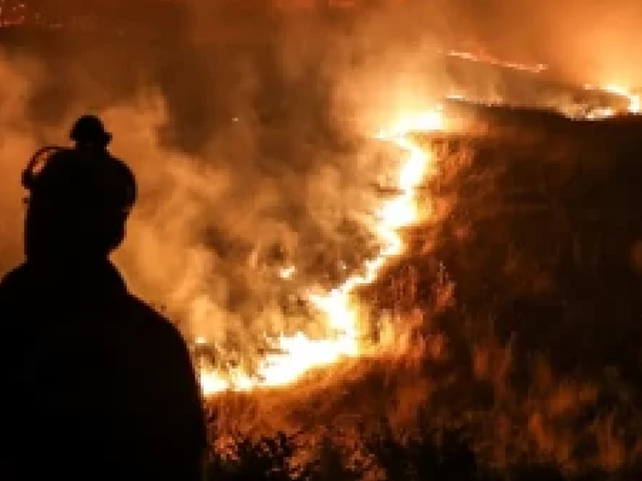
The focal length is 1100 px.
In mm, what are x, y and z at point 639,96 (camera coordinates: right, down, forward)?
(7784, -3565, 28999)

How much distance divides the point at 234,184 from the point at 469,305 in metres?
7.41

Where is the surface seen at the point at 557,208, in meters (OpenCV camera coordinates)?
(3.90, -0.53, 19.35)

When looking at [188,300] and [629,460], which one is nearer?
[629,460]

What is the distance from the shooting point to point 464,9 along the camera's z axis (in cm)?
4219

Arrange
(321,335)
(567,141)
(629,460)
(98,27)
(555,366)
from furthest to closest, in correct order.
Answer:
(98,27) > (567,141) > (321,335) > (555,366) > (629,460)

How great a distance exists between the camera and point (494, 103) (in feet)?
88.6

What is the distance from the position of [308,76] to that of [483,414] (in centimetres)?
1596

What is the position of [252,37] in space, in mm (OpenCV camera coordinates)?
(-1949, -5690, 31110)

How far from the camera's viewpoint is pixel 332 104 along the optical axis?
26914mm

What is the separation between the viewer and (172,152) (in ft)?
78.3

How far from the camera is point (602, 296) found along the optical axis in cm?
1644

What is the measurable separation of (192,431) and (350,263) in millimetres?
17163

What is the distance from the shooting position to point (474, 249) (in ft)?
61.4

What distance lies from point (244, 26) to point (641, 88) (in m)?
11.6

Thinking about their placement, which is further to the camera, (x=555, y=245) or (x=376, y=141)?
(x=376, y=141)

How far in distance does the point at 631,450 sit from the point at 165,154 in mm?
14003

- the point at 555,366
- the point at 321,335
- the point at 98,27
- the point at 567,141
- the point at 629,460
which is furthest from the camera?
the point at 98,27

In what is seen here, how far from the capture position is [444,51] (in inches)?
1248

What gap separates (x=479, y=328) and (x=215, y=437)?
5844mm

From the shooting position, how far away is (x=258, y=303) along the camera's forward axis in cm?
1955

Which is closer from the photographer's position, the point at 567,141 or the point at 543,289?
the point at 543,289

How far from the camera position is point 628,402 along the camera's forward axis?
13.4 metres
